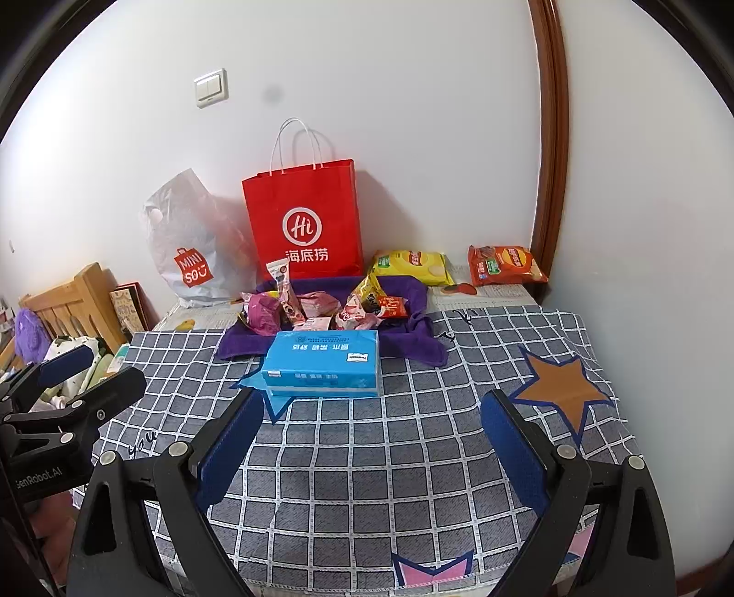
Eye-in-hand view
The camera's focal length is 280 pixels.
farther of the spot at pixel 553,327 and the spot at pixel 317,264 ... The spot at pixel 317,264.
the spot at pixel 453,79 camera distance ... 43.9 cm.
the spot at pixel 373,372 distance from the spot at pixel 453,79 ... 61.0 cm.
